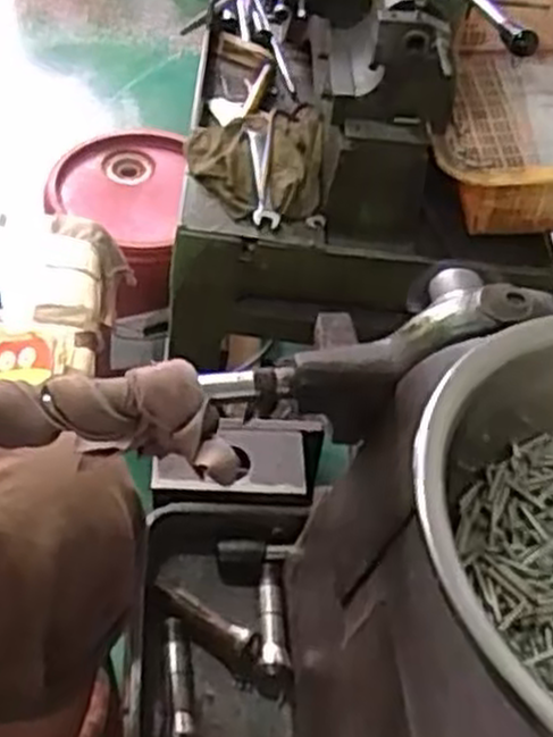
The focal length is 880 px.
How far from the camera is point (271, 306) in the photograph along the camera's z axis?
3.043 ft

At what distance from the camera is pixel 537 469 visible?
1.245 feet

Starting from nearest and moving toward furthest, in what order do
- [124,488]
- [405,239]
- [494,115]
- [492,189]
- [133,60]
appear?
[124,488] < [492,189] < [405,239] < [494,115] < [133,60]

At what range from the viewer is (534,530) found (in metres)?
0.36

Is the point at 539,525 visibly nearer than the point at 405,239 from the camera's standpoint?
Yes

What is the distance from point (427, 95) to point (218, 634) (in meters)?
0.49

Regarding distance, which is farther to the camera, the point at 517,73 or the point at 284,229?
the point at 517,73

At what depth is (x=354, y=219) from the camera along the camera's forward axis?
2.922ft

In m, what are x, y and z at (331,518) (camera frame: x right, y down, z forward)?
(0.031, 0.087, 0.553)

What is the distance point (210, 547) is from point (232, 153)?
15.94 inches

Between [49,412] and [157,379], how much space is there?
0.06 m

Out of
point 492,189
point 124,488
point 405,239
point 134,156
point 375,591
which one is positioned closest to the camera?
point 375,591

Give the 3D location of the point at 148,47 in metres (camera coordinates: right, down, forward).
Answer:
(-0.375, -0.945, 2.482)

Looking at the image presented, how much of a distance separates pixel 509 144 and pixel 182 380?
700 millimetres

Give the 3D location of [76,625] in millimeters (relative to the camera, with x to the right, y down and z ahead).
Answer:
(-117, 146, 527)

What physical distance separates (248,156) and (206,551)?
1.370ft

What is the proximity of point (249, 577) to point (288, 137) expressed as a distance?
1.539 feet

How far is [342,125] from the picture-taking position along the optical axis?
0.83 m

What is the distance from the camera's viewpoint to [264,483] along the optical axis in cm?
66.4

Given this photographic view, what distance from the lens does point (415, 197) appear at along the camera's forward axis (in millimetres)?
863

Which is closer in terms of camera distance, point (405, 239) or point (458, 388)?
point (458, 388)

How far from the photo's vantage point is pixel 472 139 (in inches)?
39.94

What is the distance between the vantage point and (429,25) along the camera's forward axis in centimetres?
72.2
